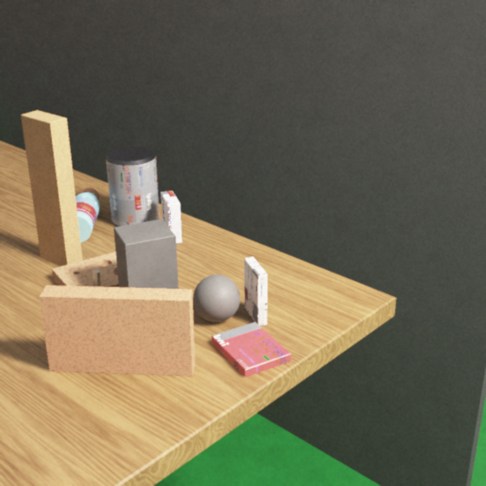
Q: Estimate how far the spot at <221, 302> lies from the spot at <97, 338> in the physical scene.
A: About 6.1 inches
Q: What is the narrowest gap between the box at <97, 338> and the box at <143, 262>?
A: About 3.6 inches
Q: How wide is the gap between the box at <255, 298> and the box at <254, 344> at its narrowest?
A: About 0.3 inches
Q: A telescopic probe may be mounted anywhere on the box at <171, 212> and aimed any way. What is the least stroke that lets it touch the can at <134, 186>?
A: About 0.9 inches
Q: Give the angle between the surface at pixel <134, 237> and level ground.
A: About 0°
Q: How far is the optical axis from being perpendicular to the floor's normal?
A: About 26°
